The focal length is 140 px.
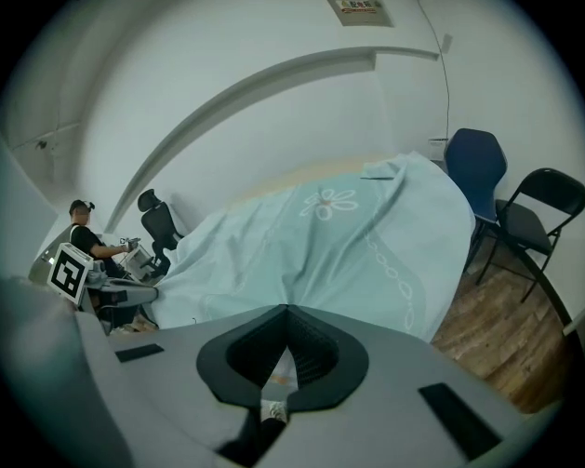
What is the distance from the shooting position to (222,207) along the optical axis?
1393mm

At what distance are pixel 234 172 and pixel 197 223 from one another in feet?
2.771

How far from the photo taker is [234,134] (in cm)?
98.4

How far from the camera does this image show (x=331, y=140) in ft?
3.249

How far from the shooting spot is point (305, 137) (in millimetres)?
991

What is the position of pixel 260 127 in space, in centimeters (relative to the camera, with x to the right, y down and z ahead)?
(-25.4, -85.2, 95.7)

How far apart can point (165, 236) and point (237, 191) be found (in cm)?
95.2

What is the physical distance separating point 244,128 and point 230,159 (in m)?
0.294

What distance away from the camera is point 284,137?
39.29 inches

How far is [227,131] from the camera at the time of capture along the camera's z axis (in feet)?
3.171

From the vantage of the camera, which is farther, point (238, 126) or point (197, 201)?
point (197, 201)

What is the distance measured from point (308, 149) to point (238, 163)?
2.030 feet

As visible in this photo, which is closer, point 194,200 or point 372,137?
point 372,137

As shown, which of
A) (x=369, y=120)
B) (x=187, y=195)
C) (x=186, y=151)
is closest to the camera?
(x=369, y=120)

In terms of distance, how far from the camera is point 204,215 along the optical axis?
1.462 meters

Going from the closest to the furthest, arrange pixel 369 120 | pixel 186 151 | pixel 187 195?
pixel 369 120 < pixel 186 151 < pixel 187 195

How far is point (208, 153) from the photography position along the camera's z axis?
1.068m

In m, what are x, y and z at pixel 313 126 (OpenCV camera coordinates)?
(0.166, -0.847, 0.936)

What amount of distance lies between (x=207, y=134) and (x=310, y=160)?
935mm

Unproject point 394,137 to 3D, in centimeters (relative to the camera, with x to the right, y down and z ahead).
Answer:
(86.9, -82.7, 89.6)

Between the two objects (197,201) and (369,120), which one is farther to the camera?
(197,201)

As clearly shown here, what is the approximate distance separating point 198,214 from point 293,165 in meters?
1.207

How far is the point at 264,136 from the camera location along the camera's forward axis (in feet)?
3.269
